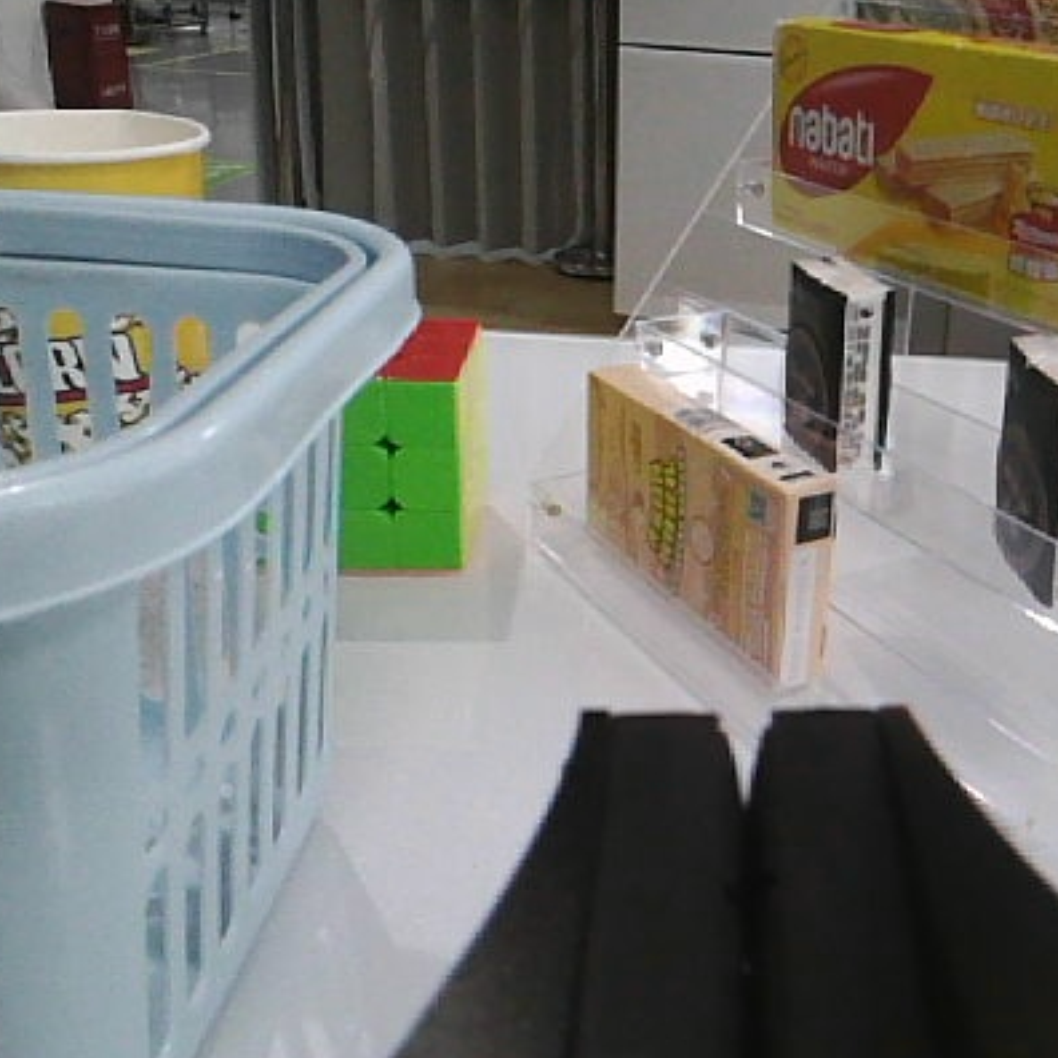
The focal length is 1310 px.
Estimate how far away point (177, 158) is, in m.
0.55
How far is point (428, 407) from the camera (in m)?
0.55
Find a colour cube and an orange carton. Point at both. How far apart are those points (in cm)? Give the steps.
Colour cube: pixel (412, 423), depth ~ 55.4 cm
Orange carton: pixel (992, 169), depth ~ 48.4 cm
Gap across the image ~ 24.7 cm
Depth gap = 55.4 - 48.4 = 7.0 cm
Distance = sqrt(gap across the image**2 + depth gap**2) = sqrt(24.7**2 + 7.0**2) = 25.7 cm
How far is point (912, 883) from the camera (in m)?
0.09
